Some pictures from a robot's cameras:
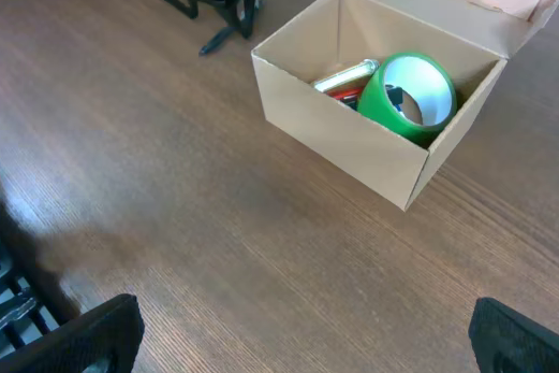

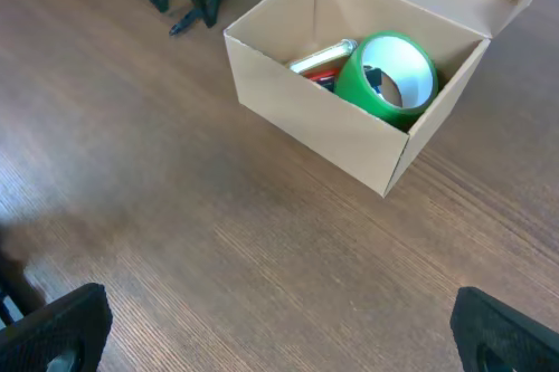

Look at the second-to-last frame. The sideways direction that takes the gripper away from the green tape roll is left.
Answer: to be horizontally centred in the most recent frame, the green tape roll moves left.
